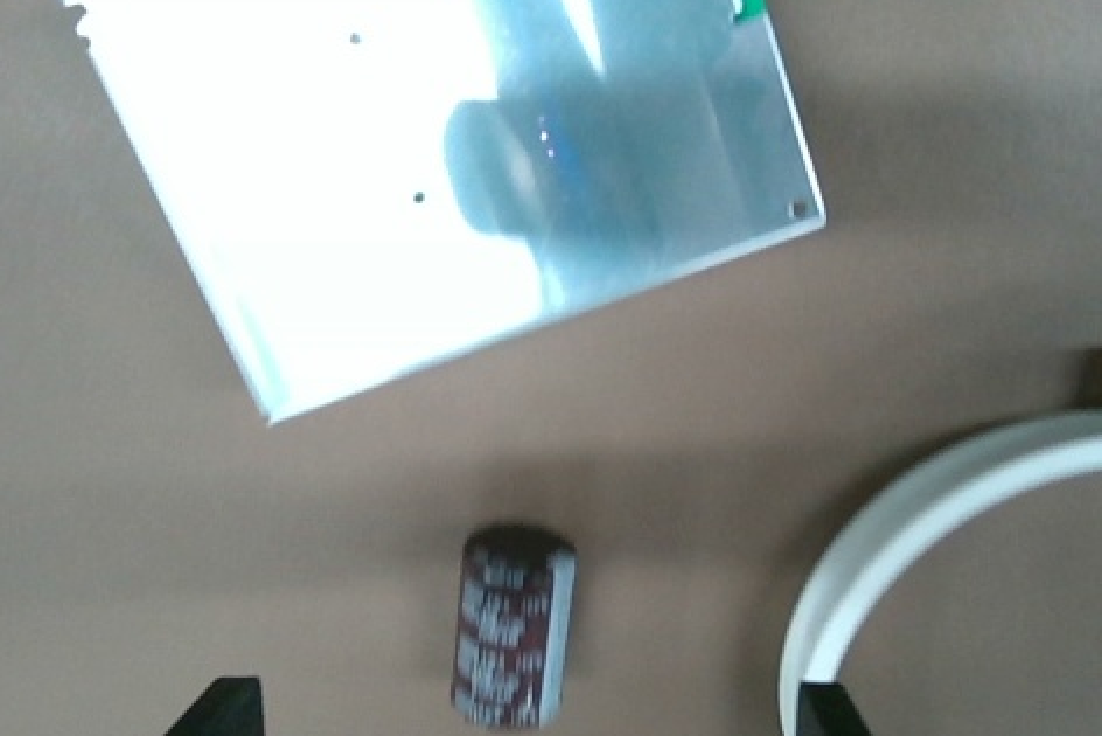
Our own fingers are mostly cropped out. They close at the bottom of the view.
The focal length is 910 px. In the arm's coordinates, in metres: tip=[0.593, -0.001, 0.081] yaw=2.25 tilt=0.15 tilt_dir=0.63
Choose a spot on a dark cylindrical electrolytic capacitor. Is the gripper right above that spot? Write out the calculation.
Dark cylindrical electrolytic capacitor: pixel (519, 566)
Spot straight below the gripper: (546, 575)
Offset right in the picture ≈ -0.007 m
Offset up in the picture ≈ 0.003 m
Picture right, in the arm's axes = (cos(yaw), sin(yaw)) = (cos(2.25), sin(2.25)) = (-0.628, 0.778)
Picture up, in the arm's axes = (-sin(yaw), cos(yaw)) = (-0.778, -0.628)
Move = offset right · picture right + offset up · picture up = -0.007 · (-0.628, 0.778) + 0.003 · (-0.778, -0.628) = (0.002, -0.007) m
New position = tip + move = (0.593, -0.001) + (0.002, -0.007) = (0.595, -0.008) m
Distance to move = √(0.002² + (-0.007)²) = 0.007 m
Lined up (within 0.02 m)? 0.007 < 0.02, so yes
